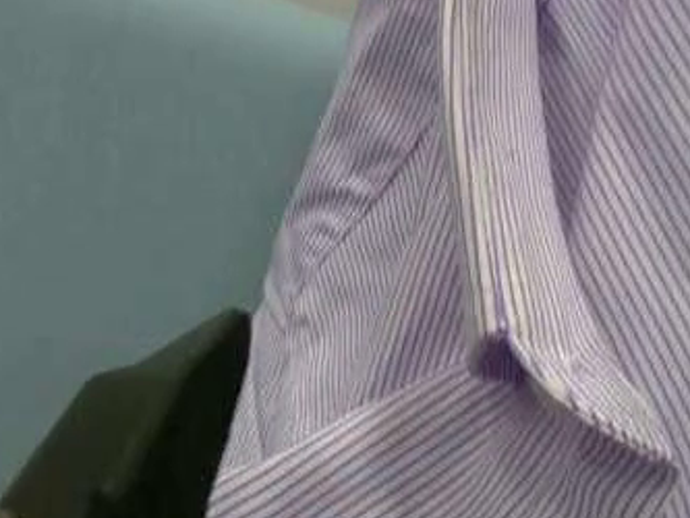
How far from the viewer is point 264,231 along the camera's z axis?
402 millimetres

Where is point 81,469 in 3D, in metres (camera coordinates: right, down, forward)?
(-0.034, 0.021, 0.091)

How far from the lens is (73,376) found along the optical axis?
1.236ft

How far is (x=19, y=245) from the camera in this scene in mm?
363

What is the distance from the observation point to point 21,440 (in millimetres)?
370

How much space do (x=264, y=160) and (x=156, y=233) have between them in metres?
0.066

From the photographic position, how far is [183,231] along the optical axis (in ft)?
1.272

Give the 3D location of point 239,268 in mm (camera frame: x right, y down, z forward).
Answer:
(-60, 5, 399)

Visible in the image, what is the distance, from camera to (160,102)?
37.8 centimetres

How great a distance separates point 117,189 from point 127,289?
4.0 centimetres

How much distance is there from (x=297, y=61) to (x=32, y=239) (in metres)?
0.157

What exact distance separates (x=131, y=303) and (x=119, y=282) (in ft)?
0.034

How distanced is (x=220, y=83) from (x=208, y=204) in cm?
4.9

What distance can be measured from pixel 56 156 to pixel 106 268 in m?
0.048

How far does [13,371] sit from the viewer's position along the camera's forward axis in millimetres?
366

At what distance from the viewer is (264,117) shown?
0.396 m

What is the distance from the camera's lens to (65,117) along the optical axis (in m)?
0.365

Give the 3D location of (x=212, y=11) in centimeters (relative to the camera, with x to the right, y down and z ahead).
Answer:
(-7.0, -9.9, 38.6)
